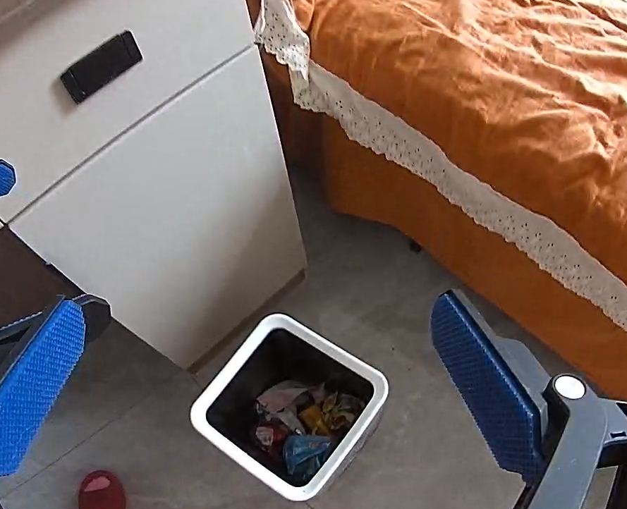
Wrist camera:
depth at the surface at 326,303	93.6 cm
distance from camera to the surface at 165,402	85.1 cm
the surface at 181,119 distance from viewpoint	41.8 cm
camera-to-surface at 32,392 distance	7.7 cm
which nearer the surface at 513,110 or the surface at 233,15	the surface at 233,15
